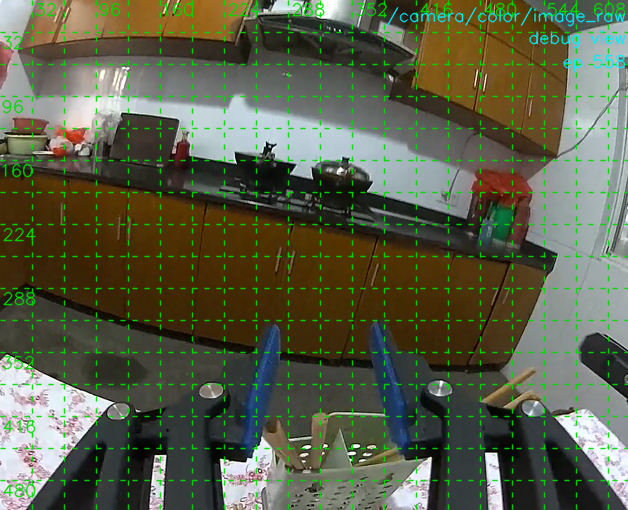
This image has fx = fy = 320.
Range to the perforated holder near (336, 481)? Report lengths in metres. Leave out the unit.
0.22
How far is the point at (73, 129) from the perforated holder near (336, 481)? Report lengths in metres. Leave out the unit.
2.35
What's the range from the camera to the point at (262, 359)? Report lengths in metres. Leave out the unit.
0.10
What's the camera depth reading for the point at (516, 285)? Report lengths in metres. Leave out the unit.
1.52
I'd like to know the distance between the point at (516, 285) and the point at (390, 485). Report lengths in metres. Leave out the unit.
1.66
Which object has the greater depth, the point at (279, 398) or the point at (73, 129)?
point at (73, 129)
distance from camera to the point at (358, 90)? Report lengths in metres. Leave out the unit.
1.69
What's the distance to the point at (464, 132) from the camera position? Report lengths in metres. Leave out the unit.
1.81
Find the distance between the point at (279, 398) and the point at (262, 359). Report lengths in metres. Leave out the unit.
1.33
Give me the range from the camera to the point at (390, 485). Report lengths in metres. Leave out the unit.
0.24
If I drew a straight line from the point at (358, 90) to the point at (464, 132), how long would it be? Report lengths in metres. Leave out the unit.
0.76
